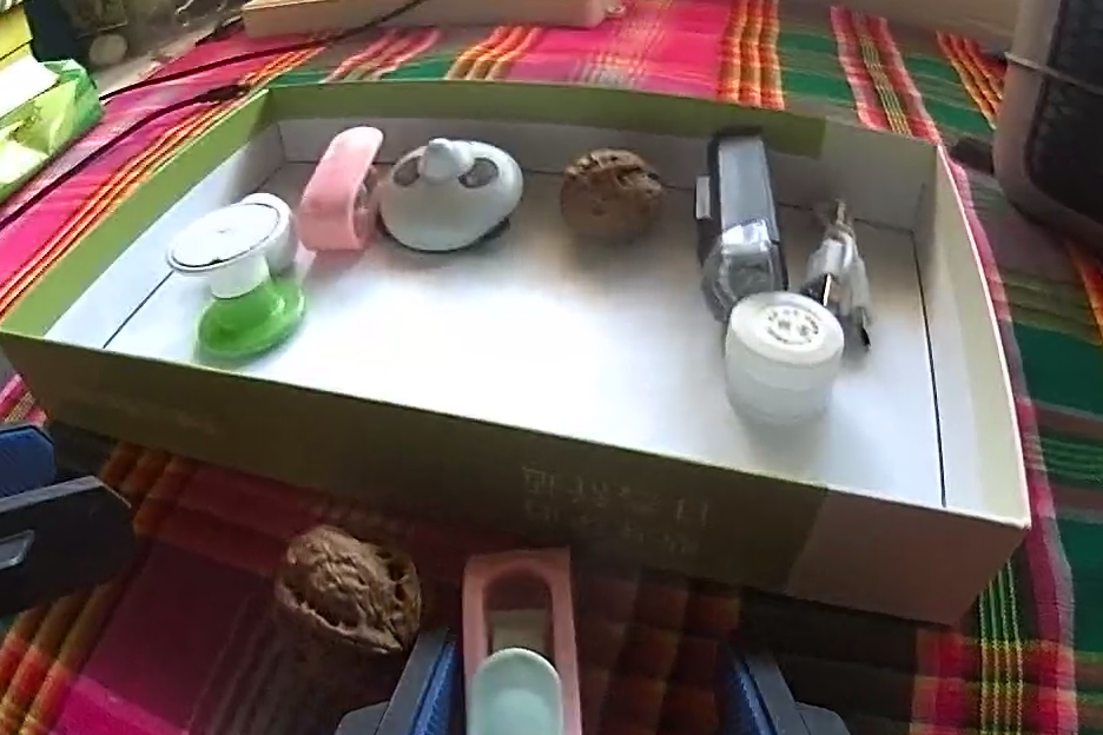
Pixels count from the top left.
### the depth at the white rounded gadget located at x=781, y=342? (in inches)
6.1in

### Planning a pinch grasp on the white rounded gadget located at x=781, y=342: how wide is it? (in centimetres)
2.6cm

